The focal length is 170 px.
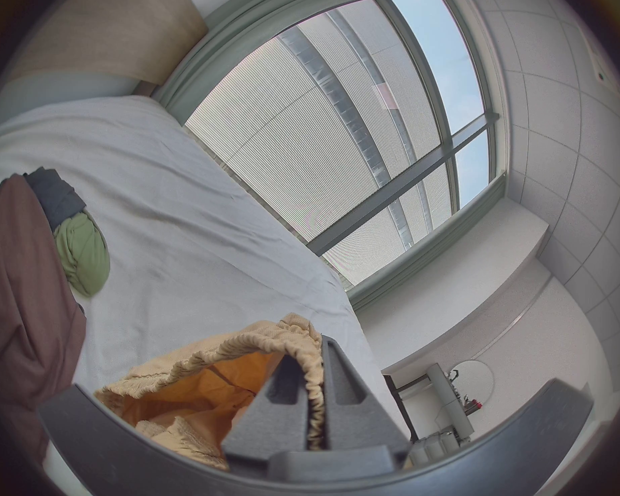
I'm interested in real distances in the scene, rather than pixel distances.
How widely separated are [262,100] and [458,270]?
8.118 feet

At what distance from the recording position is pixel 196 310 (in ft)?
1.041

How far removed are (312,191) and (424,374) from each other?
241.5cm

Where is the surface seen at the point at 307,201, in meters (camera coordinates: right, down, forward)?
(-0.019, -0.373, 1.354)

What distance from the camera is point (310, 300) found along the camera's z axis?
815mm

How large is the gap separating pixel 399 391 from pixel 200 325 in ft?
8.101

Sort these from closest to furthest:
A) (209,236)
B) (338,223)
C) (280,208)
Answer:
(209,236) → (280,208) → (338,223)

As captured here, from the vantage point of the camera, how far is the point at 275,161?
1.104 metres

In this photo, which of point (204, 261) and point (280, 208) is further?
point (280, 208)

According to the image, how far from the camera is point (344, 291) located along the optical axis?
1.511 m

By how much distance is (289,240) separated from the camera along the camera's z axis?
1124 millimetres

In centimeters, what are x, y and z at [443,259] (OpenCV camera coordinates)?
(164.2, 13.8, 181.6)

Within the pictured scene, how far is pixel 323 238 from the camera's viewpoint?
5.064ft

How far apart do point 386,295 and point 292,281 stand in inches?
65.18

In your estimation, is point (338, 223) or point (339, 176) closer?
point (339, 176)

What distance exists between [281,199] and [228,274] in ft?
3.051

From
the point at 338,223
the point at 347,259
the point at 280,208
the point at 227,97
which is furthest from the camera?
the point at 347,259

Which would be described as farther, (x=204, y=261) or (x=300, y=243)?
(x=300, y=243)

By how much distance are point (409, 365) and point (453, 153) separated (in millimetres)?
2341

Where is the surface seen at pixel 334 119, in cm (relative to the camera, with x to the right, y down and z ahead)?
(16.6, -87.7, 101.7)

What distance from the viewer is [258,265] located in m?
0.635

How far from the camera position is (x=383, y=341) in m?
1.741

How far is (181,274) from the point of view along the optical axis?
1.094 feet
